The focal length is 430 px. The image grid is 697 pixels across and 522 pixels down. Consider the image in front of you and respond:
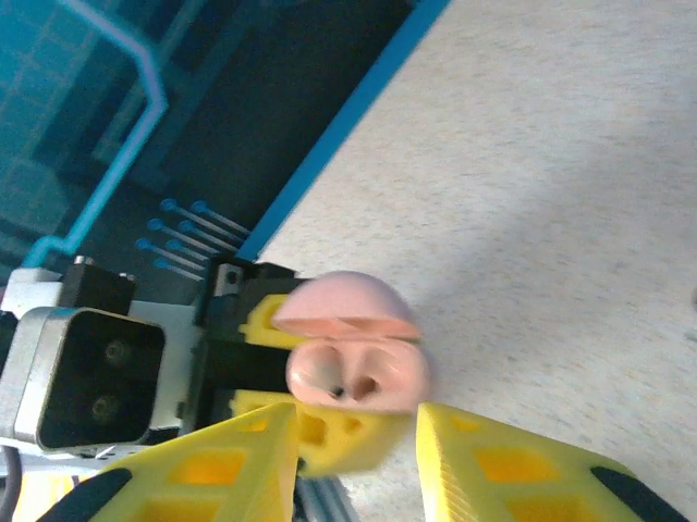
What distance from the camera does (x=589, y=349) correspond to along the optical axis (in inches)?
11.79

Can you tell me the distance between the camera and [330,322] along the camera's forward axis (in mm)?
133

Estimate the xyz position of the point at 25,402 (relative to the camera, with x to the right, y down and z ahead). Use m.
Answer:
(-0.091, 0.039, 0.119)

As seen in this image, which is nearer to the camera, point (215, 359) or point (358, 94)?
point (215, 359)

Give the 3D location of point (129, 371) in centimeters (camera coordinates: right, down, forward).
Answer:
(-7.3, 3.5, 14.1)

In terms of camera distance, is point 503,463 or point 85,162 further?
point 85,162

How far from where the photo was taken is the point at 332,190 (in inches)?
22.78

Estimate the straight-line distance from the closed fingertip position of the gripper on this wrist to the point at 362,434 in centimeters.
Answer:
4.7

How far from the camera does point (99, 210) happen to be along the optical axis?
583mm

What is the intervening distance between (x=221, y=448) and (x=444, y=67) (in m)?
0.54

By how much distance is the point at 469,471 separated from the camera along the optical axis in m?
0.06

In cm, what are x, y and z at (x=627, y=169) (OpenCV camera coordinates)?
(21.6, -7.5, 32.8)

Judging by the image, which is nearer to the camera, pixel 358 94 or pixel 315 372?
pixel 315 372

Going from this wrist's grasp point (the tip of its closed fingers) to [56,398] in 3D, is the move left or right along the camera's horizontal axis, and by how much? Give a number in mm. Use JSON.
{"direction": "left", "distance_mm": 85}

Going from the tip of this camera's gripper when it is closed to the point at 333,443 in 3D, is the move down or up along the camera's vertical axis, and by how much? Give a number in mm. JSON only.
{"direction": "down", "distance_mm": 23}

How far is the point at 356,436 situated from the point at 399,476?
258 millimetres

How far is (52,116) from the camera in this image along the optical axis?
0.51 meters

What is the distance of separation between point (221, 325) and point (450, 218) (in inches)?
11.76

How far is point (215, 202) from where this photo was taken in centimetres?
65.2

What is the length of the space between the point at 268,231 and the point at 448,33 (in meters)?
0.38

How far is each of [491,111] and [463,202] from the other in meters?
0.11

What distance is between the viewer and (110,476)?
0.06 meters

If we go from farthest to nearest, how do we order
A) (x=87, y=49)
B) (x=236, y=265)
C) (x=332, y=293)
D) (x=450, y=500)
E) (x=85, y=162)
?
(x=85, y=162), (x=87, y=49), (x=236, y=265), (x=332, y=293), (x=450, y=500)

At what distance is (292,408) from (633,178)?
34.2 cm

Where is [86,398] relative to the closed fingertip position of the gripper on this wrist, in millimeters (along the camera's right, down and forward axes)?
(-81, 6, 34)

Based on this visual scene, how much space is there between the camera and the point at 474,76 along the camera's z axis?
48.0 cm

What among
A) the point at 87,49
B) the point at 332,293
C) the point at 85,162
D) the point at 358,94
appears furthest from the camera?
the point at 358,94
